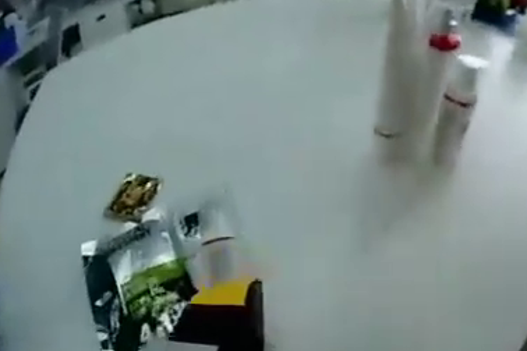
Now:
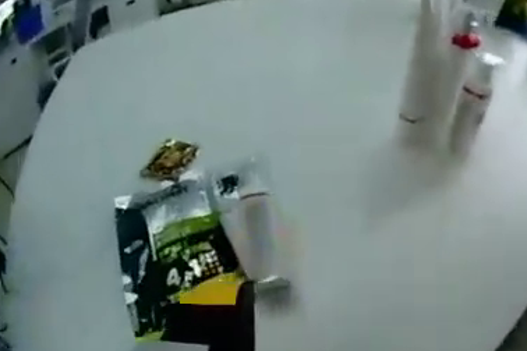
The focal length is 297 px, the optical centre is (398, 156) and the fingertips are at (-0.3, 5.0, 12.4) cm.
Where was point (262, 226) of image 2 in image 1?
[225, 275]
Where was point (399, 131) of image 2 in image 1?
[376, 147]
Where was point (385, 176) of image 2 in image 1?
[363, 200]
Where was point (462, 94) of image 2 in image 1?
[443, 102]
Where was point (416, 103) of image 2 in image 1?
[392, 116]
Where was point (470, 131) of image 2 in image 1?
[455, 142]
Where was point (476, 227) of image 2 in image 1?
[467, 250]
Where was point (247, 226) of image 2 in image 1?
[211, 276]
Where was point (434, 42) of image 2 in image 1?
[409, 44]
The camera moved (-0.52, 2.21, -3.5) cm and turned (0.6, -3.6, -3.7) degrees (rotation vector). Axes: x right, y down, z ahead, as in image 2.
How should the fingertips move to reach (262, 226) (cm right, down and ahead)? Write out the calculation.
Match in image 1: (225, 275)
Lens distortion: too large to triangulate
Depth: about 20.8 cm
Right of the camera: about -10.6 cm
Down from the camera: about 5.4 cm
From the fingertips = (right, down, depth) - fingertips = (-10.6, 5.4, 20.8) - (-0.3, 5.0, 12.4) = (-10.3, 0.4, 8.4) cm
Is that point where the fingertips would close? no
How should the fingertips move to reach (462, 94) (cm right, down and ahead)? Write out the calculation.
Match in image 1: (443, 102)
Lens distortion: too large to triangulate
Depth: about 32.2 cm
Right of the camera: about 7.1 cm
Down from the camera: about -7.0 cm
From the fingertips = (right, down, depth) - fingertips = (7.1, -7.0, 32.2) - (-0.3, 5.0, 12.4) = (7.4, -12.0, 19.8) cm
Is that point where the fingertips would close? no
